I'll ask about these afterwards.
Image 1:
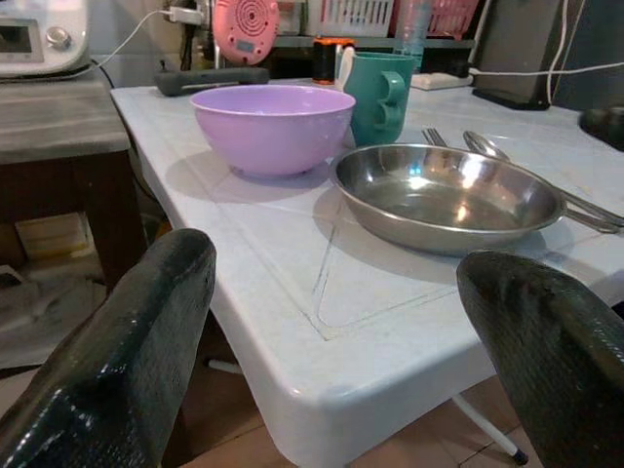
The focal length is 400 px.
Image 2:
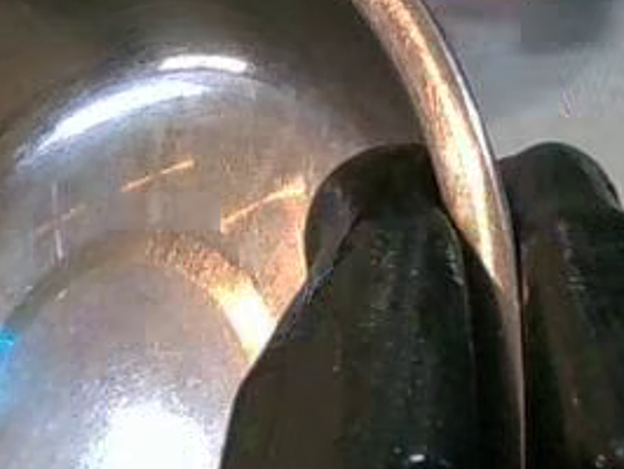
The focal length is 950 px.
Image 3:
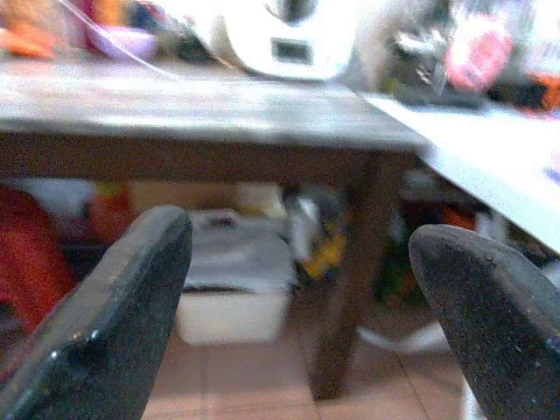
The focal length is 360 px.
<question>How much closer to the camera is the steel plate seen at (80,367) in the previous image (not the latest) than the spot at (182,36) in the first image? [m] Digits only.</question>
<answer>0.734</answer>
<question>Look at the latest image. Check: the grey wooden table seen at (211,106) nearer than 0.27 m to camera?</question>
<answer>no</answer>
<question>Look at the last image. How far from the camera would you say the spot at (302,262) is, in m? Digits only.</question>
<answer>1.019</answer>
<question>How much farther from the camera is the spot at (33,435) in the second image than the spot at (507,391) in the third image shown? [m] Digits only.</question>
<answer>0.093</answer>
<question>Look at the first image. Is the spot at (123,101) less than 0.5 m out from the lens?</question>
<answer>no</answer>
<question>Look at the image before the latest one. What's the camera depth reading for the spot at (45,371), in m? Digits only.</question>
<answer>0.163</answer>
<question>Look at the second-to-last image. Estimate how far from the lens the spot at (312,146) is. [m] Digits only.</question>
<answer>0.138</answer>
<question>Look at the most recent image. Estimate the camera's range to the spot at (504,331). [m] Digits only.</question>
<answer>0.068</answer>
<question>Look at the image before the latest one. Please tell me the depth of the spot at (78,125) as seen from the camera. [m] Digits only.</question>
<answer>0.171</answer>
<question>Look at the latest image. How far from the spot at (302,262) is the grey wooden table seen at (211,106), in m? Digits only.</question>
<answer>0.598</answer>
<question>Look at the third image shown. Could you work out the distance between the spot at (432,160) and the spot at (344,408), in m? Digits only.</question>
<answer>0.659</answer>
